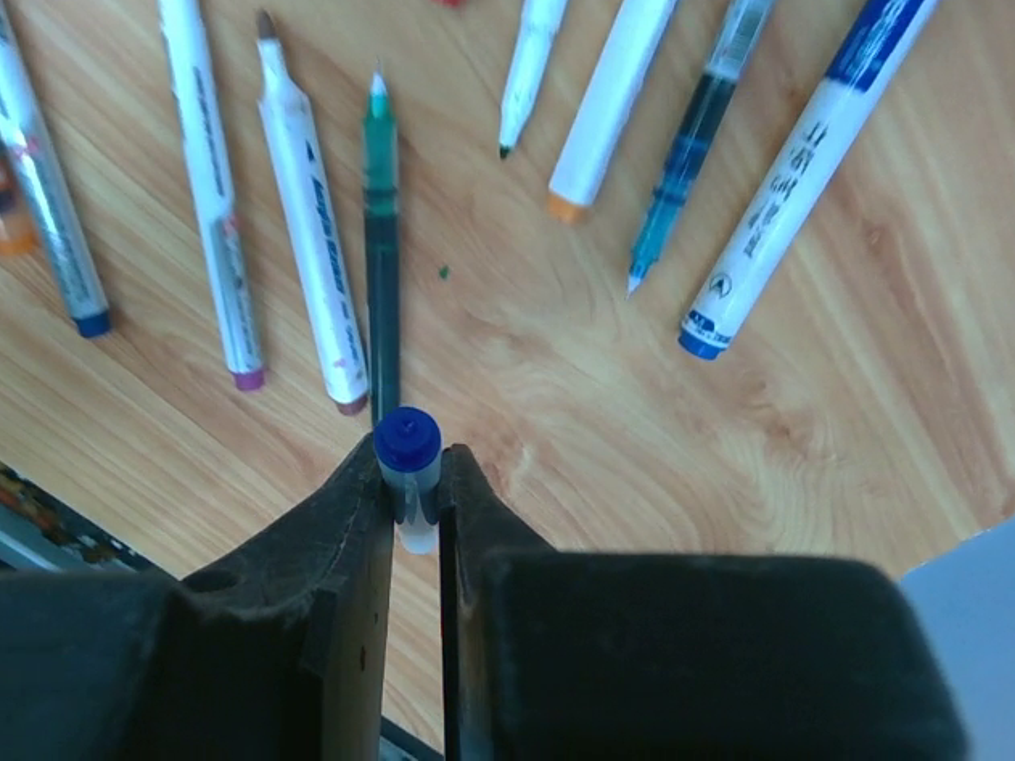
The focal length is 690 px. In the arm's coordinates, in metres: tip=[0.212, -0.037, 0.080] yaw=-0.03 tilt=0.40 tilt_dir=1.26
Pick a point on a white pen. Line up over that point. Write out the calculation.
White pen: pixel (182, 24)
Where the gripper would land: (401, 332)
Error right in the image ≈ -0.047 m
Error up in the image ≈ 0.083 m
Image right, in the arm's axes = (cos(yaw), sin(yaw)) = (cos(-0.03), sin(-0.03)) = (1.000, -0.030)
Image up, in the arm's axes = (-sin(yaw), cos(yaw)) = (0.030, 1.000)
Move = error right × image right + error up × image up = -0.047 × (1.000, -0.030) + 0.083 × (0.030, 1.000) = (-0.045, 0.084) m
Goal = tip + move = (0.212, -0.037) + (-0.045, 0.084) = (0.167, 0.047) m
Length of the move = √((-0.045)² + 0.084²) = 0.095 m
Lined up already (within 0.02 m)? 0.095 ≥ 0.02, so no
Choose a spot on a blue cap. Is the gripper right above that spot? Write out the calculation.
Blue cap: pixel (406, 431)
Where the gripper would land: (401, 332)
Error right in the image ≈ -0.003 m
Error up in the image ≈ 0.026 m, after correcting for the viewing angle (in raw pixels, the point is below the landing spot)
Image right, in the arm's axes = (cos(yaw), sin(yaw)) = (cos(-0.03), sin(-0.03)) = (1.000, -0.030)
Image up, in the arm's axes = (-sin(yaw), cos(yaw)) = (0.030, 1.000)
Move = error right × image right + error up × image up = -0.003 × (1.000, -0.030) + 0.026 × (0.030, 1.000) = (-0.002, 0.026) m
Goal = tip + move = (0.212, -0.037) + (-0.002, 0.026) = (0.210, -0.011) m
Length of the move = √((-0.002)² + 0.026²) = 0.026 m
Lined up (within 0.02 m)? 0.026 ≥ 0.02, so no
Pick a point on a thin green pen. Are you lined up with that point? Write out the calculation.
Thin green pen: pixel (382, 126)
Where the gripper would land: (401, 332)
Error right in the image ≈ -0.002 m
Error up in the image ≈ 0.058 m
Image right, in the arm's axes = (cos(yaw), sin(yaw)) = (cos(-0.03), sin(-0.03)) = (1.000, -0.030)
Image up, in the arm's axes = (-sin(yaw), cos(yaw)) = (0.030, 1.000)
Move = error right × image right + error up × image up = -0.002 × (1.000, -0.030) + 0.058 × (0.030, 1.000) = (0.000, 0.058) m
Goal = tip + move = (0.212, -0.037) + (0.000, 0.058) = (0.212, 0.021) m
Length of the move = √(0.000² + 0.058²) = 0.058 m
Lined up (within 0.02 m)? 0.058 ≥ 0.02, so no
